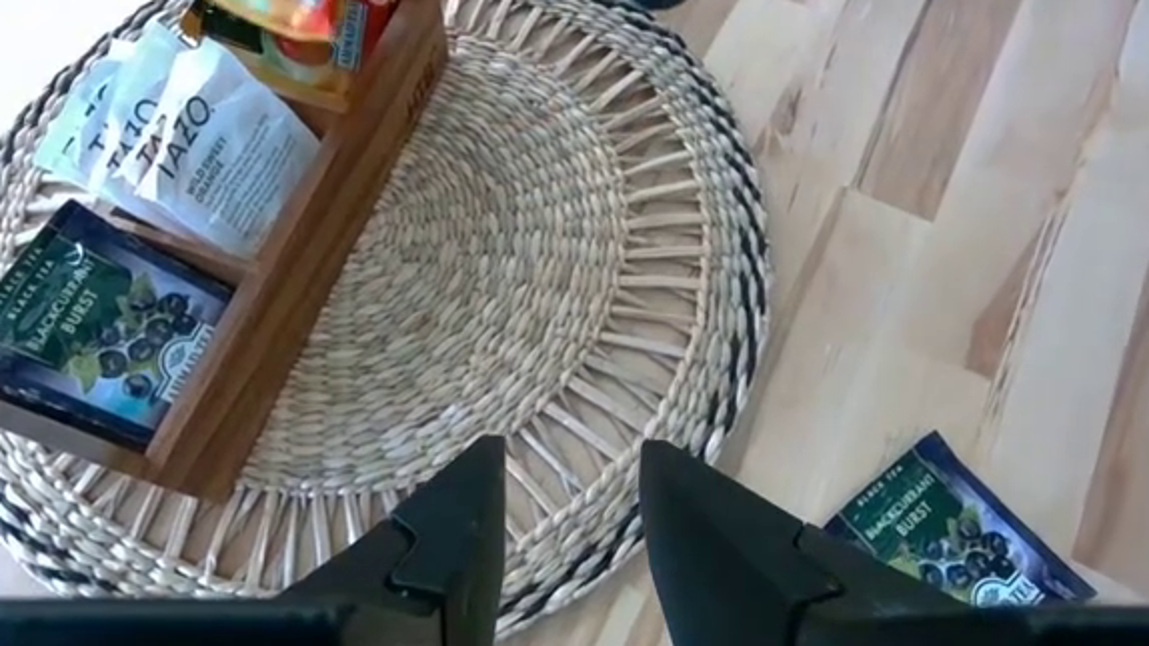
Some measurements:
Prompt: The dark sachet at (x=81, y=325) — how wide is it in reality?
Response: Looks like 6.8 centimetres.

